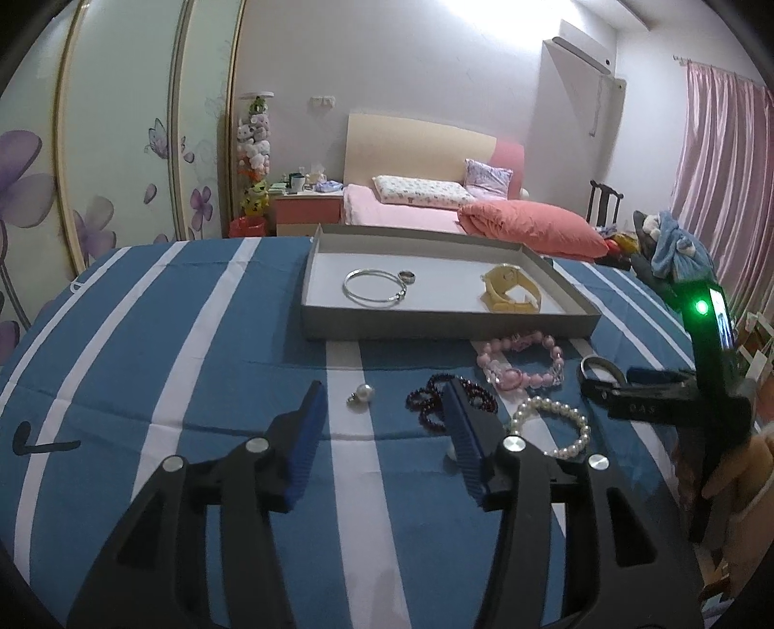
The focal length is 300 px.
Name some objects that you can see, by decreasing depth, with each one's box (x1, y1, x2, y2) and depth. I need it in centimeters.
- black wooden chair: [587, 180, 624, 227], 196.7 cm
- red nightstand: [271, 191, 343, 236], 185.8 cm
- white patterned pillow: [373, 175, 475, 210], 176.5 cm
- pink pillow: [458, 200, 608, 260], 119.2 cm
- yellow watch: [481, 265, 542, 314], 34.1 cm
- white gray tray: [301, 225, 600, 340], 32.6 cm
- pink bead bracelet: [476, 331, 564, 391], 22.3 cm
- white pearl bracelet: [509, 396, 591, 459], 20.9 cm
- dark red bead bracelet: [406, 374, 498, 434], 20.6 cm
- pearl earring: [347, 383, 375, 404], 20.1 cm

